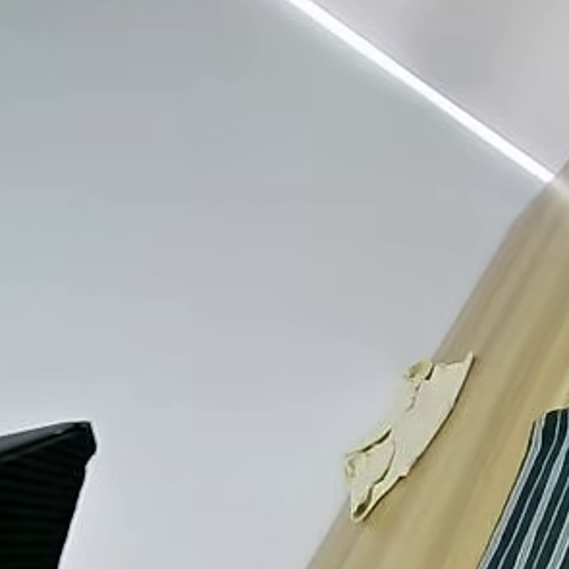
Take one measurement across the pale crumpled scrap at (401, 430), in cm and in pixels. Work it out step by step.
True size ≈ 21.5 cm
Edges: (348, 506), (450, 364)
Apparent size = √((450 − 348)² + (506 − 364)²) = 175 px
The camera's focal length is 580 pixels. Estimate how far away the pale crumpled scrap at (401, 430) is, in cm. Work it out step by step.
Distance from the camera = focal length × true size / apparent size = 580 × 21.5 / 175 = 71.3 cm
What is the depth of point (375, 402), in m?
0.802
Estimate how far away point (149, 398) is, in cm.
70.8
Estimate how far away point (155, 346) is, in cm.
72.7
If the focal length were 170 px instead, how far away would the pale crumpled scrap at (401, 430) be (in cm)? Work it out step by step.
Distance from the camera = focal length × true size / apparent size = 170 × 21.5 / 175 = 20.9 cm
